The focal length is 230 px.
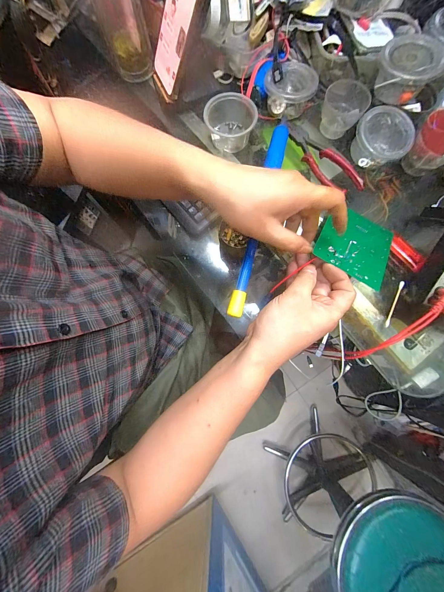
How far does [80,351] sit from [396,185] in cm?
55.2

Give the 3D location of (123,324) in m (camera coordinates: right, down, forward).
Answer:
(-0.147, 0.042, 0.342)

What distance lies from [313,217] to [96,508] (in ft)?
1.299

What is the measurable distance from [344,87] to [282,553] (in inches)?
61.79

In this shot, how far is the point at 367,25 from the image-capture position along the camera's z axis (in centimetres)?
32.6

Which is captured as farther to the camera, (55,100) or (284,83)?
(284,83)

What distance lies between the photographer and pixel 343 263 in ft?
0.921

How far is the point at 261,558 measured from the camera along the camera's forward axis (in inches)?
39.41

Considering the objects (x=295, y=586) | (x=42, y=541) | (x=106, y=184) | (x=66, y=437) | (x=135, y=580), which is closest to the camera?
(x=42, y=541)

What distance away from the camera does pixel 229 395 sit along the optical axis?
0.825 feet

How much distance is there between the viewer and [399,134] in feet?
1.082

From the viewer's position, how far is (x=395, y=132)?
33.0 cm

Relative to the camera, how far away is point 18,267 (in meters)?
0.217

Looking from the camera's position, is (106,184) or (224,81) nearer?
(106,184)

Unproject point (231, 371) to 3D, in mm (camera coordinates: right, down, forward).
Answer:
(10, 86, 260)

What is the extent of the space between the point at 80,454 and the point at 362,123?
21.97 inches

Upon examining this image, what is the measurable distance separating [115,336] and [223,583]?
2.747 feet

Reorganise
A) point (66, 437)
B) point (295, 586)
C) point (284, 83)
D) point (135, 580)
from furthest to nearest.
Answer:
1. point (295, 586)
2. point (135, 580)
3. point (284, 83)
4. point (66, 437)

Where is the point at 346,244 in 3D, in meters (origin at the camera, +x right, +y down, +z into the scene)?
(0.160, -0.066, 0.295)

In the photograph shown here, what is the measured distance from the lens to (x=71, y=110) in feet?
0.861

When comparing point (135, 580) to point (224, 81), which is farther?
point (135, 580)

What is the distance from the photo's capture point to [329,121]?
360 millimetres

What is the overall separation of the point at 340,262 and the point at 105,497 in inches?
14.70
